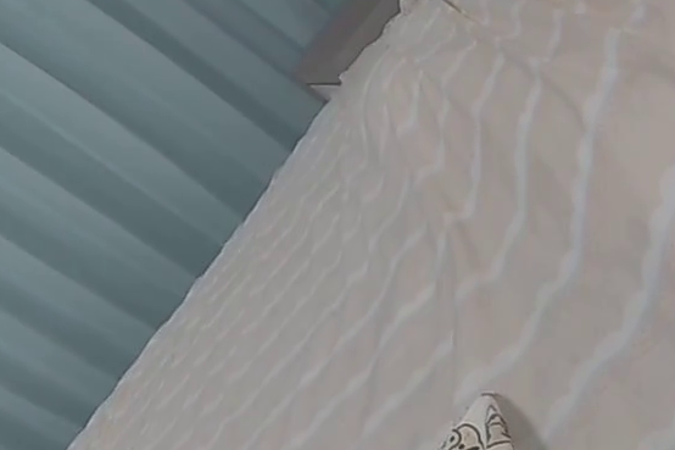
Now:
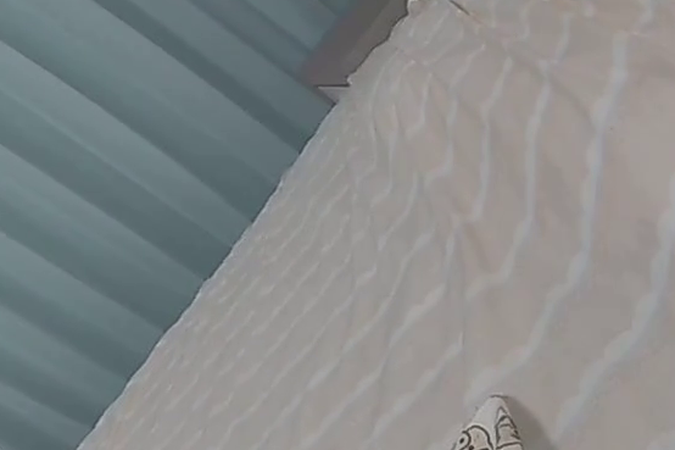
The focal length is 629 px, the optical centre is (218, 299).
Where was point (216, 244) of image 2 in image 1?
[208, 243]
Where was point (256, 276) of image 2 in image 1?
[248, 274]
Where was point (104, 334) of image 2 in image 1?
[96, 334]
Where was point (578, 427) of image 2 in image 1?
[568, 425]
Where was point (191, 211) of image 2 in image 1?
[184, 210]
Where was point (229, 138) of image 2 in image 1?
[221, 136]
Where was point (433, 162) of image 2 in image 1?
[424, 160]
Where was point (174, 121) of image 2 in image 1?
[167, 119]
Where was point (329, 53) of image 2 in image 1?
[322, 51]
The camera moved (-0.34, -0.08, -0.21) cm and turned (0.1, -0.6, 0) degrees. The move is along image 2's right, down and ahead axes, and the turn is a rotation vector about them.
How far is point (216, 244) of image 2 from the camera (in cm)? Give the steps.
Match in image 1: (208, 243)
Lens distortion: small
Without the rotation = (208, 243) rotated by (-0.1, 0.6, 0) degrees = (215, 244)
Shift in x = 215 - 216 = -1 px, too small to triangulate
Depth by eye: about 167.6 cm
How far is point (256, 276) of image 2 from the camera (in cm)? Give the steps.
Match in image 1: (248, 274)
Lens distortion: small
Without the rotation = (248, 274) rotated by (-0.1, 0.6, 0) degrees = (255, 275)
Shift in x = 255 - 256 = -1 px, too small to triangulate
Depth by eye: about 109.1 cm
